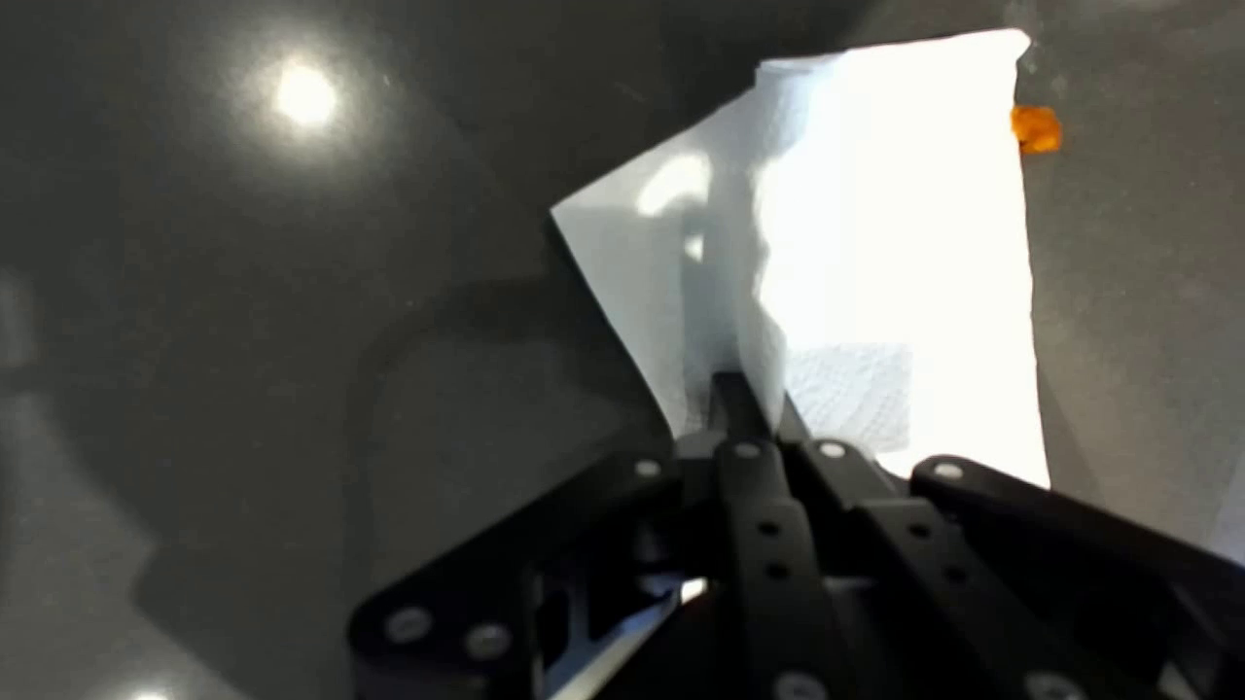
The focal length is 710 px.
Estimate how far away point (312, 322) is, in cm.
15.8
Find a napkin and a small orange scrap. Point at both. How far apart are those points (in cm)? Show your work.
Napkin: at (934, 233), depth ≈ 16.3 cm
Small orange scrap: at (1040, 131), depth ≈ 16.7 cm
Offset in the image plane ≈ 3.6 cm
Depth offset = 16.7 − 16.3 = 0.4 cm
Straight-line distance = √(offset in the image plane² + depth offset²) = √(3.6² + 0.4²) = 3.6 cm
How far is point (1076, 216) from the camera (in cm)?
17.3
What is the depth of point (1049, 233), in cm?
17.3
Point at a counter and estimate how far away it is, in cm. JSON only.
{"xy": [244, 408], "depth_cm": 16.0}
